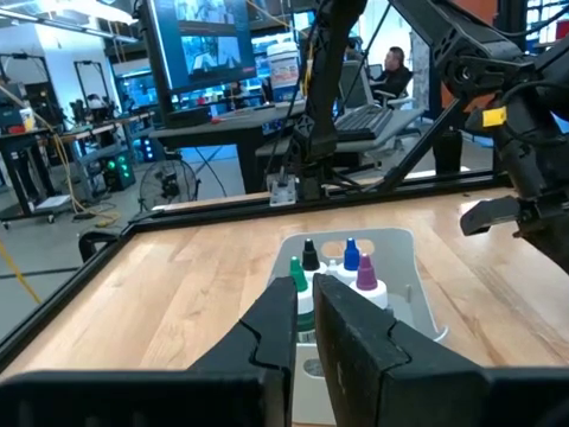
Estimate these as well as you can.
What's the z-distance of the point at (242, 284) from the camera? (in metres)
~0.526m.

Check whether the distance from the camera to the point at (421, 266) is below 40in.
Yes.

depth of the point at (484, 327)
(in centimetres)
~38.5cm.

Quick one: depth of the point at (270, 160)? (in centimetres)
~113.4cm.

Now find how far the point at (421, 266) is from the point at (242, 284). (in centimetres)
~23.9cm.

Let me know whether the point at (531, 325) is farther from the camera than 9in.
Yes.

